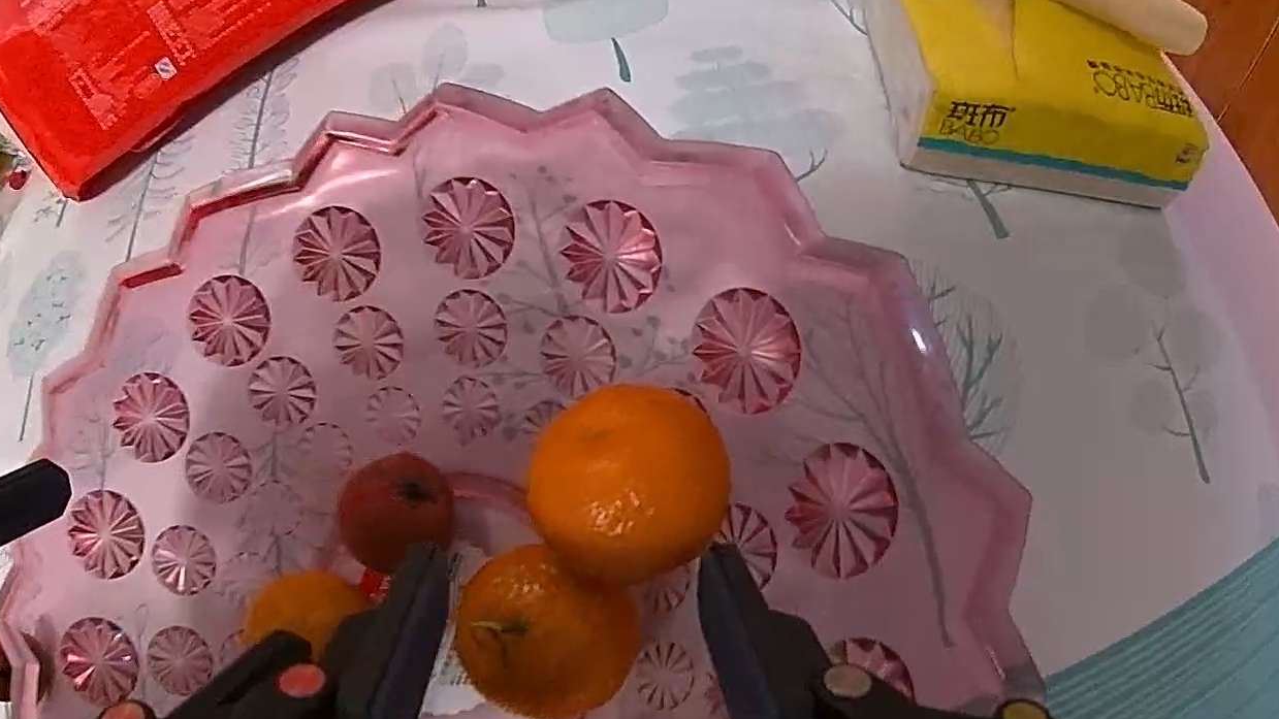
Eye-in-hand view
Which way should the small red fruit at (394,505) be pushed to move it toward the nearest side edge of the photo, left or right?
Left.

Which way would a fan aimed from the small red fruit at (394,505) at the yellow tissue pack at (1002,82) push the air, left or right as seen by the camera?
Right.

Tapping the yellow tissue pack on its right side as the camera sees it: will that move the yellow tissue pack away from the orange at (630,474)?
No.

